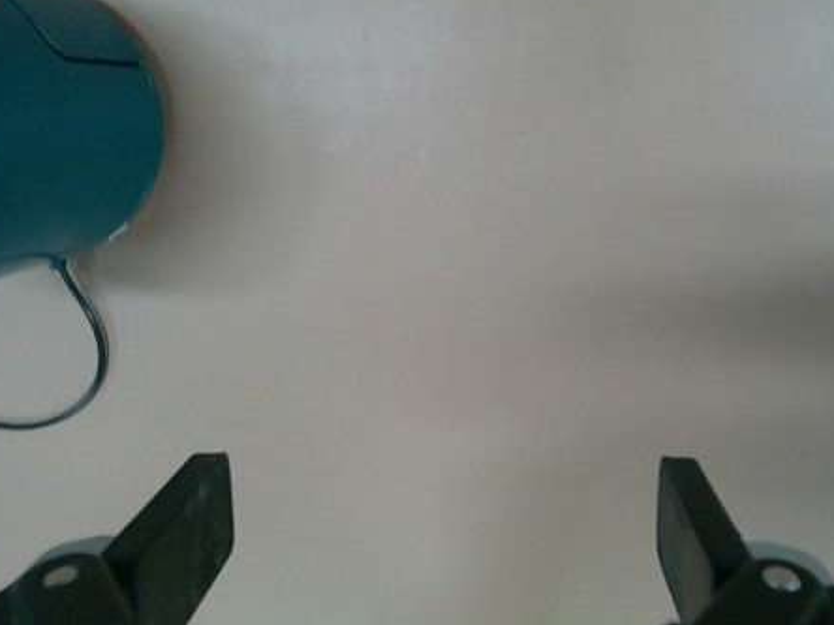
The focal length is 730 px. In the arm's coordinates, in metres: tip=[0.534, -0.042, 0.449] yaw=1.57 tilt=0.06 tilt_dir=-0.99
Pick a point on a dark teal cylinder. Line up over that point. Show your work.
Dark teal cylinder: at (23, 119)
Where the gripper would land: (505, 238)
Offset right in the image ≈ -0.288 m
Offset up in the image ≈ 0.102 m
Image right, in the arm's axes = (cos(yaw), sin(yaw)) = (cos(1.57), sin(1.57)) = (0.001, 1.000)
Image up, in the arm's axes = (-sin(yaw), cos(yaw)) = (-1.000, 0.001)
Move = offset right * image right + offset up * image up = -0.288 * (0.001, 1.000) + 0.102 * (-1.000, 0.001) = (-0.102, -0.288) m
Goal = tip + move = (0.534, -0.042) + (-0.102, -0.288) = (0.432, -0.330) m
Length of the move = sqrt((-0.102)^2 + (-0.288)^2) = 0.306 m
Lined up before moving (within 0.02 m)? 0.306 >= 0.02, so no
